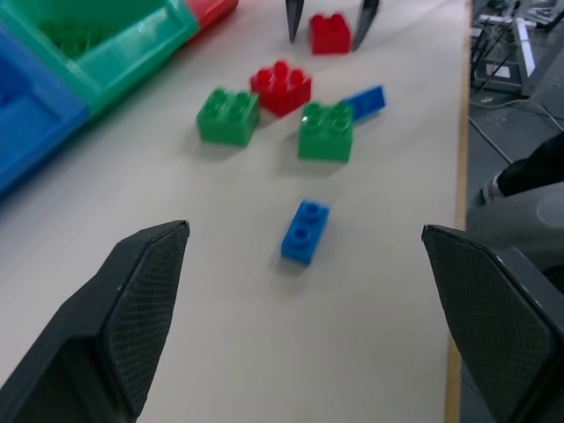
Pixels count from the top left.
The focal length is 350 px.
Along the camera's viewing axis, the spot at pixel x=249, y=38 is 31.6 cm out.
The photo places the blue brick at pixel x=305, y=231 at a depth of 16.9 cm.
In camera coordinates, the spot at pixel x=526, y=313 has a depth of 6.2 cm.
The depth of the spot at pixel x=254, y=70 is 28.4 cm.
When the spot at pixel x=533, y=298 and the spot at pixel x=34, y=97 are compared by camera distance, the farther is the spot at pixel x=34, y=97.
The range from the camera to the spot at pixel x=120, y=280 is 6.5 cm.
